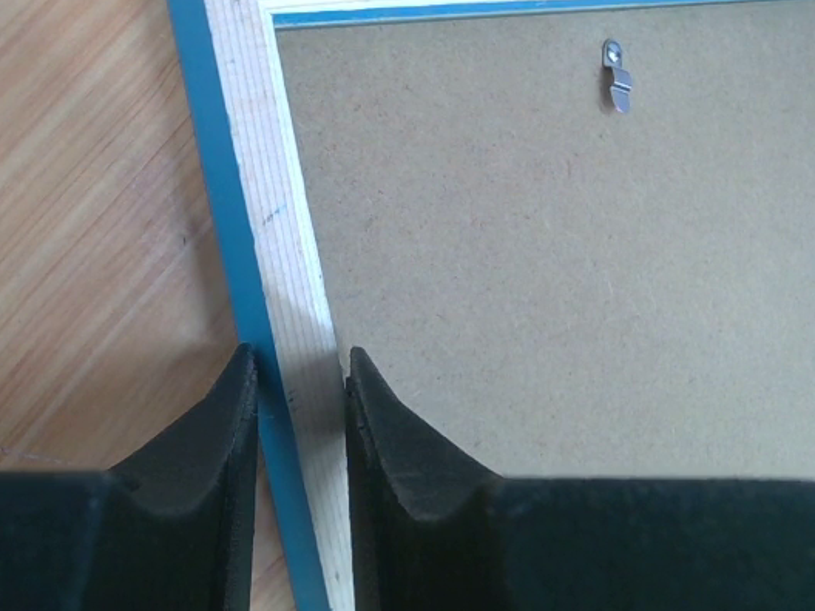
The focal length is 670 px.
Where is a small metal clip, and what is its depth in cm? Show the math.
Location: (619, 77)
Opposite edges: (611, 38), (625, 111)
Apparent size = sqrt((625 - 611)^2 + (111 - 38)^2) = 74 px
True size: about 2.2 cm
Distance = focal length * true size / apparent size = 670 * 2.2 / 74 = 19.9 cm
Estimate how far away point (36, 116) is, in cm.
13.2
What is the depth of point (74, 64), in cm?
13.5
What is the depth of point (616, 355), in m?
0.20
